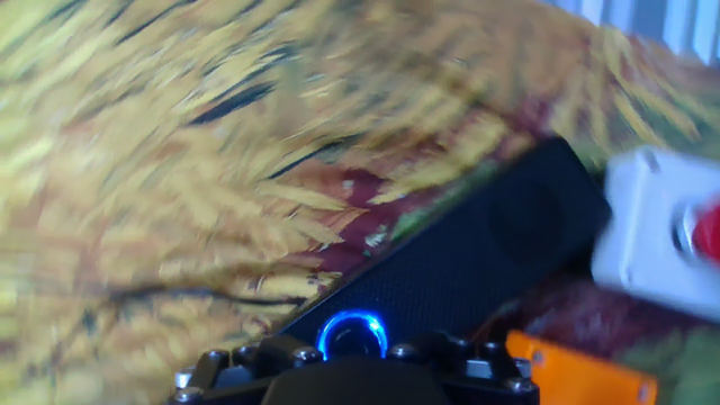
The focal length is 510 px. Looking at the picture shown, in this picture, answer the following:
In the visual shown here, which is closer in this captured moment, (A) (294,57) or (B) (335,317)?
(B) (335,317)

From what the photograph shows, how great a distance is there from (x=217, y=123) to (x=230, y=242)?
77 mm

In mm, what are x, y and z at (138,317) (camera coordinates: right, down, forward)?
(-137, 73, 312)

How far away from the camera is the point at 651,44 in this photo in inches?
13.77

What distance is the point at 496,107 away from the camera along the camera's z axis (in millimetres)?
338

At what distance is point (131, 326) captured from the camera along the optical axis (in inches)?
12.26

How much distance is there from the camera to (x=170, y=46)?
12.90 inches

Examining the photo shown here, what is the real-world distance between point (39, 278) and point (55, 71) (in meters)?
0.13

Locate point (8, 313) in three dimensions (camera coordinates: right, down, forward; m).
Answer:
(-0.215, 0.070, 0.308)

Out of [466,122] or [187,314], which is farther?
[466,122]

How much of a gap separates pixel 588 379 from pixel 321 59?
0.24 m

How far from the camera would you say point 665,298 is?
0.27 meters

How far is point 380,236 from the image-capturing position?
0.33 meters

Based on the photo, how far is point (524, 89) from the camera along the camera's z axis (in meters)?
0.34

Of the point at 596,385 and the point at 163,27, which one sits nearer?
the point at 596,385

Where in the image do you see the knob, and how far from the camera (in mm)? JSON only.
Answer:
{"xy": [352, 335], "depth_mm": 262}

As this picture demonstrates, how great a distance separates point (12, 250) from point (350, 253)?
20.6 cm

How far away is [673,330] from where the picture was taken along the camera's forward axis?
1.089ft
